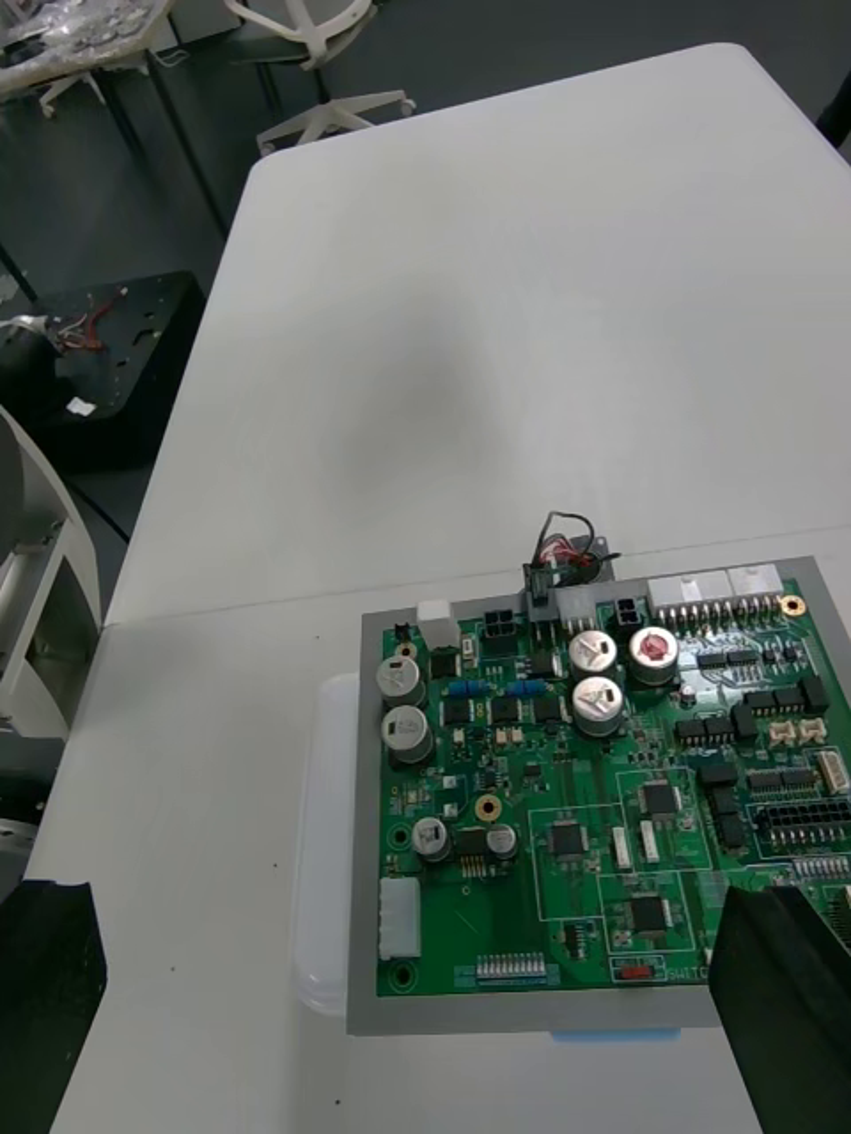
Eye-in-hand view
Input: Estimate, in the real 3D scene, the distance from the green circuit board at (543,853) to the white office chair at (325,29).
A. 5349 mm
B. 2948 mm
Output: B
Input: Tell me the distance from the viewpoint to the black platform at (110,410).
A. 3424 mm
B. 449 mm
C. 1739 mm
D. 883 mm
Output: C
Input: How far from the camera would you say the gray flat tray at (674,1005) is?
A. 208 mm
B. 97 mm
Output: A
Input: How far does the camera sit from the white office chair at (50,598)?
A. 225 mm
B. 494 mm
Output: B
